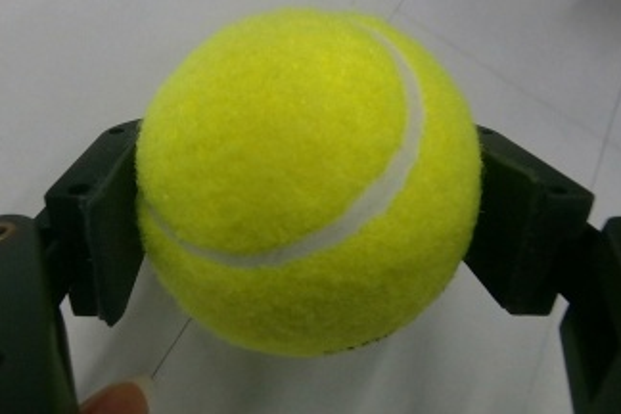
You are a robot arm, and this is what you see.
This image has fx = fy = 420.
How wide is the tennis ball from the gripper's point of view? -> About 6.2 cm, judging by the image.
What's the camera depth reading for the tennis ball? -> Roughly 6.3 cm from the viewpoint.
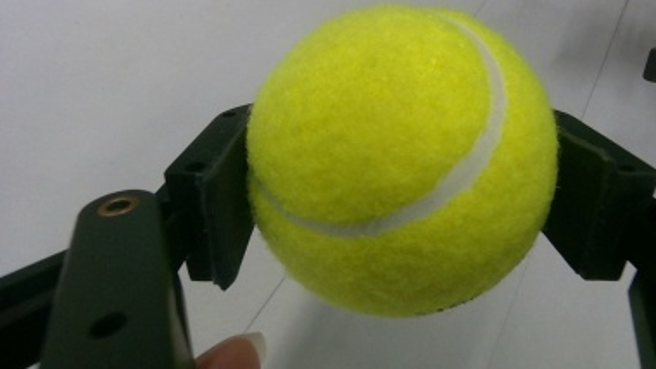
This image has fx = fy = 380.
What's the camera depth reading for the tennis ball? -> Roughly 6.3 cm from the viewpoint.
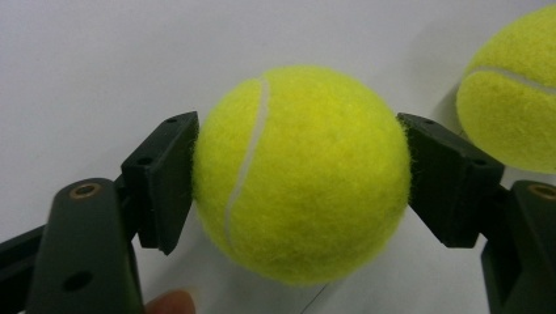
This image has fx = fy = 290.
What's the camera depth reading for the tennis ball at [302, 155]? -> Roughly 5.6 cm from the viewpoint.
